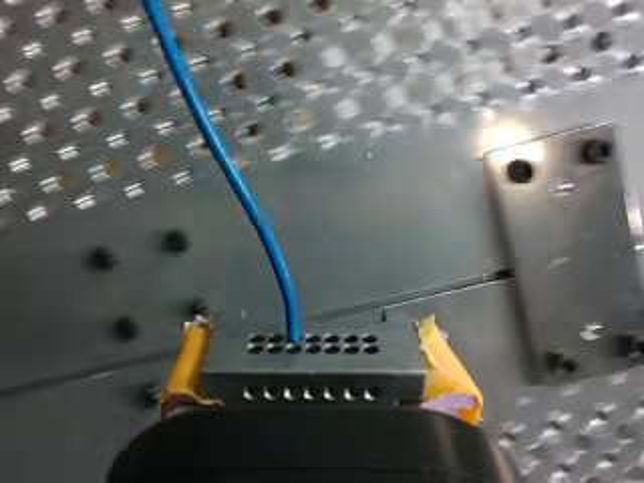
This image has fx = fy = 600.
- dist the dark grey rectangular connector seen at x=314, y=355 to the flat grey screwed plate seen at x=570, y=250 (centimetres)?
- 16.7 centimetres
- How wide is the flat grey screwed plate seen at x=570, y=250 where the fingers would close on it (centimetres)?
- 5.0 centimetres
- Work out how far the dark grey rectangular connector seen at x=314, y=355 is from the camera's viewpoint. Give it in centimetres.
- 11.4 centimetres
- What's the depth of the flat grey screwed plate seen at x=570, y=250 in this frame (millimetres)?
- 242 millimetres
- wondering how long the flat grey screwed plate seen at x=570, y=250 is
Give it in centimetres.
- 10.0 centimetres
